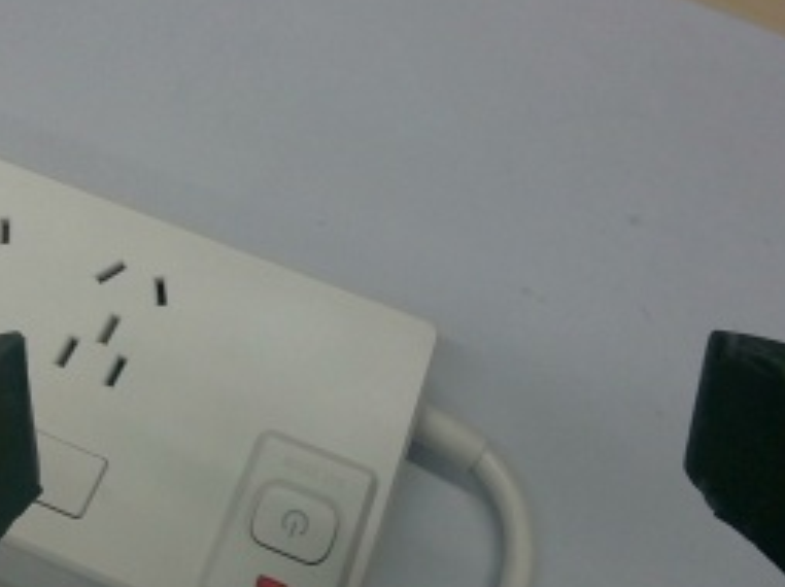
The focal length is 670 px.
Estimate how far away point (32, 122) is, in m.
0.216
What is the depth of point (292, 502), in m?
0.147
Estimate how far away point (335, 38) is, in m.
0.245
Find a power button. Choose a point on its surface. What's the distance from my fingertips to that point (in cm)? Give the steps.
Where the fingertips would meet: pixel (348, 350), depth ≈ 11.2 cm
Power button: pixel (292, 526), depth ≈ 14.4 cm
Ahead = object depth − fingertip depth = 14.4 − 11.2 = 3.2 cm
Right of the fingertips ≈ -1.0 cm
Down from the fingertips ≈ 4.0 cm
Straight-line distance = √(ahead² + right² + down²) = √(3.2² + (-1.0)² + 4.0²) = 5.2 cm
